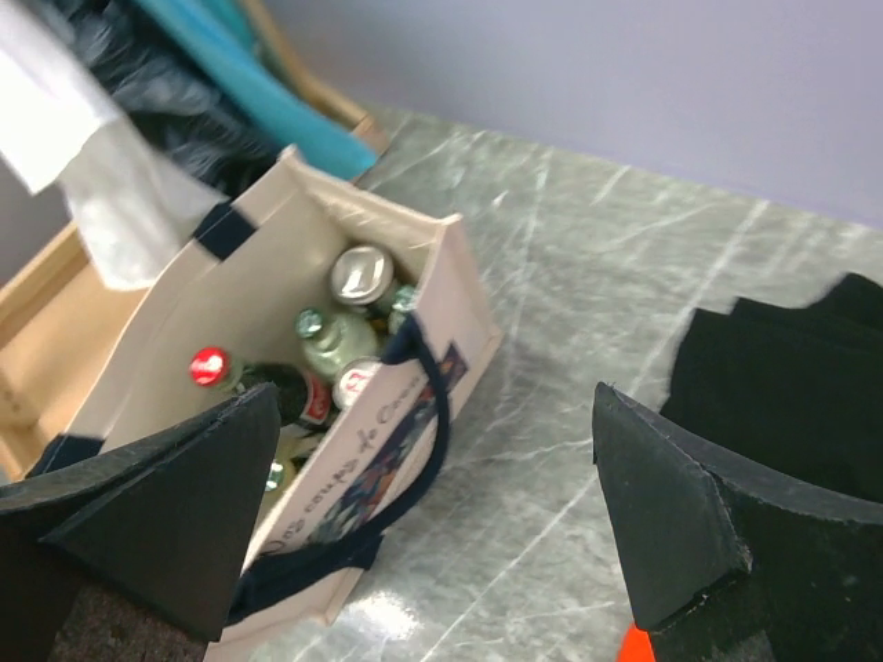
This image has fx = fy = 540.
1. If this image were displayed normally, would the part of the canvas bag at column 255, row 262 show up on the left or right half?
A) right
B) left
B
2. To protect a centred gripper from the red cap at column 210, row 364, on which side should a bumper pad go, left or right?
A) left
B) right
A
